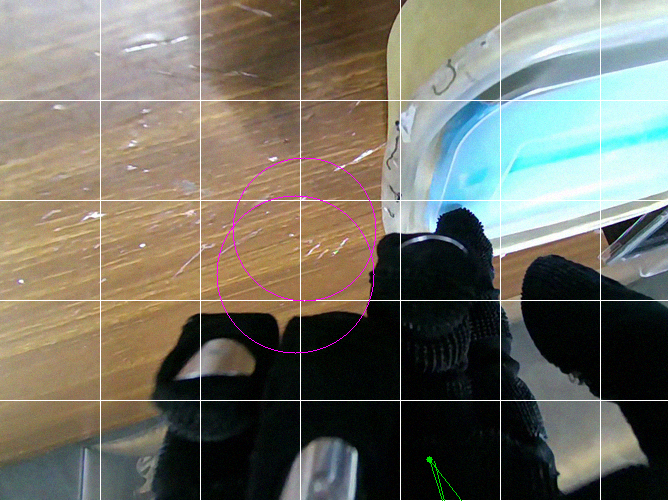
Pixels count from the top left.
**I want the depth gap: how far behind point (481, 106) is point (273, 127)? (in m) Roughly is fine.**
0.05

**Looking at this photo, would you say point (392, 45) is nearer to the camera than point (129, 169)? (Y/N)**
Y

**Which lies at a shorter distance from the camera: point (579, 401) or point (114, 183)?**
point (114, 183)

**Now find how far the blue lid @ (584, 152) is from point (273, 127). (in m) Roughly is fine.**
0.11

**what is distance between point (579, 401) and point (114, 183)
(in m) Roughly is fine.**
0.46

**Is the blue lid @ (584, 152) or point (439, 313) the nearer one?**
point (439, 313)

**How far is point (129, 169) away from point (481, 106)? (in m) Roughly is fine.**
0.12

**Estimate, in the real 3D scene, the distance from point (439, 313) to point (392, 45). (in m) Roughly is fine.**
0.09

